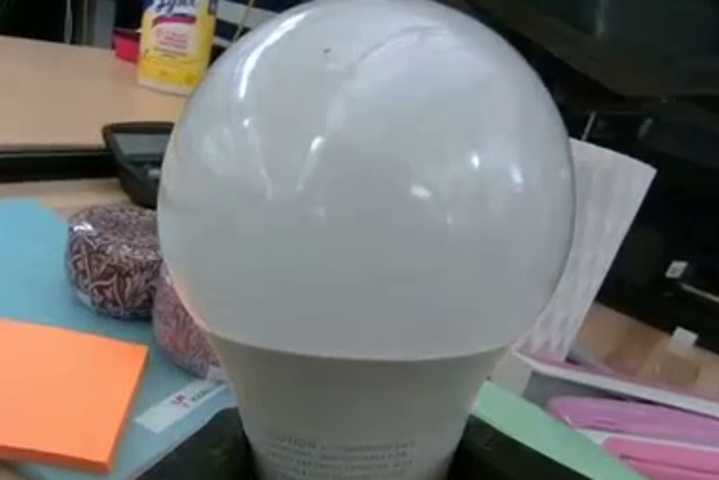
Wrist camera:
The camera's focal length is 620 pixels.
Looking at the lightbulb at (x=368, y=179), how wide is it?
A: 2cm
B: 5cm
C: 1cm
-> B: 5cm
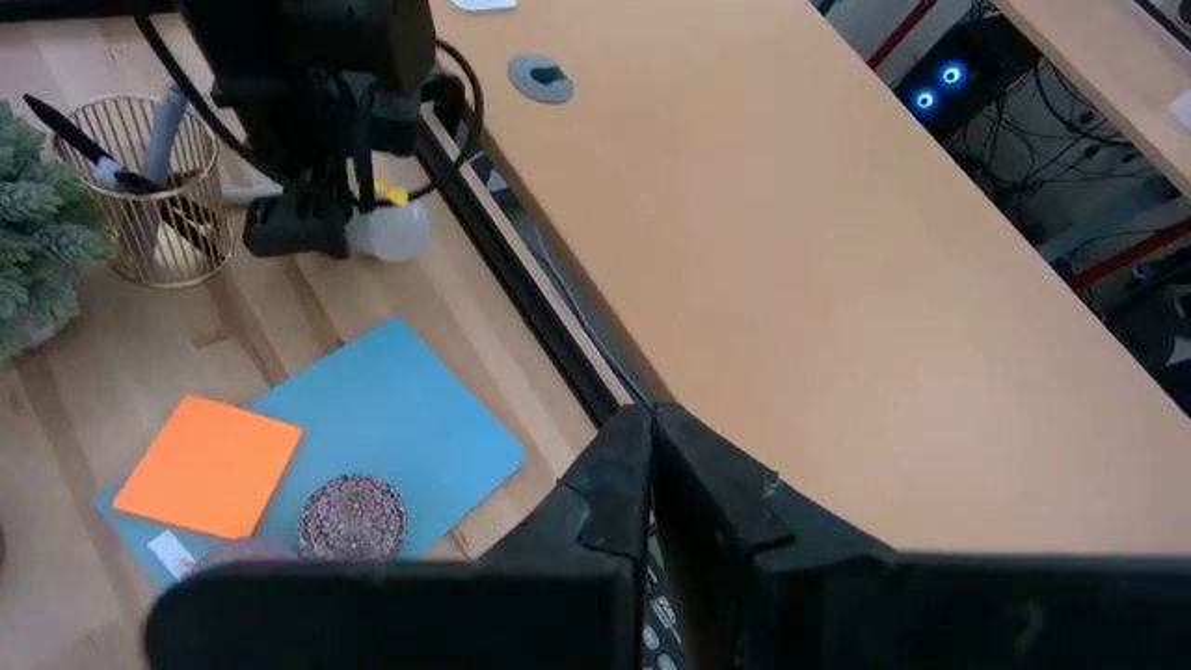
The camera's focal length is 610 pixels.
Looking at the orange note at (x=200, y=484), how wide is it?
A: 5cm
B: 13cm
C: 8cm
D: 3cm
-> C: 8cm
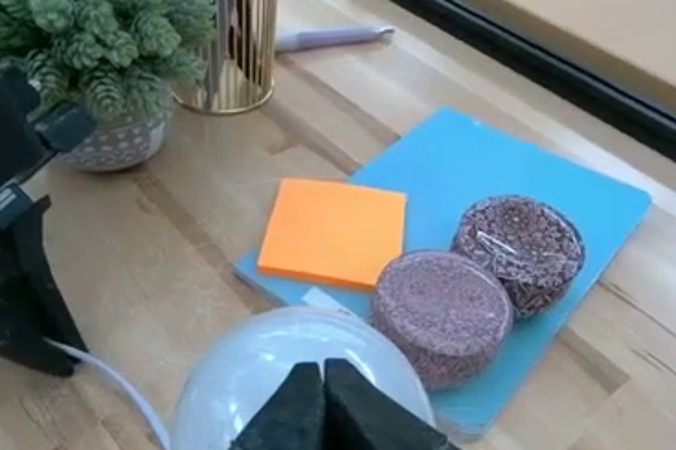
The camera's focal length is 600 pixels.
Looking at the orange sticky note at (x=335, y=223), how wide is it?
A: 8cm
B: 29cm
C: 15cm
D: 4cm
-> A: 8cm
